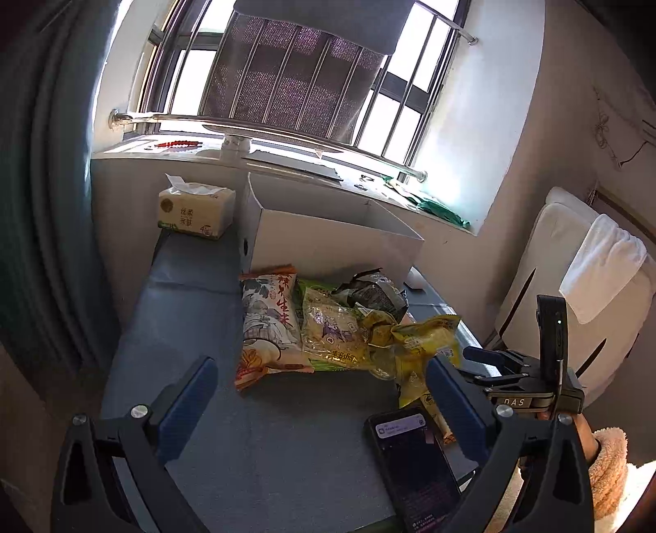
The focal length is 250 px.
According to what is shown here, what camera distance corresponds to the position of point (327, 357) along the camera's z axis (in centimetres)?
23.4

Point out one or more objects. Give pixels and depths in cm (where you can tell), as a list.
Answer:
- rice cracker bag [268, 324]: 24.3 cm
- white chair [547, 263]
- phone [413, 463]: 18.8 cm
- white cardboard box [328, 243]: 34.6 cm
- tissue box [197, 210]: 39.1 cm
- windowsill [266, 169]: 52.7 cm

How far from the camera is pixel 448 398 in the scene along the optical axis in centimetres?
8.4

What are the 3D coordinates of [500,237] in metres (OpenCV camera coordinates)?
(0.682, -0.177, 0.786)

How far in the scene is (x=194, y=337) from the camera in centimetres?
24.9

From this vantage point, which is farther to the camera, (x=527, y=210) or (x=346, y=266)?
(x=527, y=210)

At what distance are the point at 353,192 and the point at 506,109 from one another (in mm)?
725

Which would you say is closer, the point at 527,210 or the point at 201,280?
the point at 201,280

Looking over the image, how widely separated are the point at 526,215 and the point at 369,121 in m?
0.754

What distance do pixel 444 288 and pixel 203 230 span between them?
2.674 ft

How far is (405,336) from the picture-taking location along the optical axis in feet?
0.823

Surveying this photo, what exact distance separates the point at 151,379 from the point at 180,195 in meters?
0.318

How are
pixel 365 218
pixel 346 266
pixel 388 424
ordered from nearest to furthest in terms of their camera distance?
pixel 388 424
pixel 346 266
pixel 365 218

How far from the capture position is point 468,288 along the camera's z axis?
91.0 centimetres

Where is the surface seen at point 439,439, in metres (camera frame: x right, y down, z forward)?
(0.133, 0.179, 0.224)

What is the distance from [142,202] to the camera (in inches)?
17.47

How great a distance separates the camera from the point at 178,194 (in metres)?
0.371

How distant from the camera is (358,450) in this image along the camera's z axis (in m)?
0.200
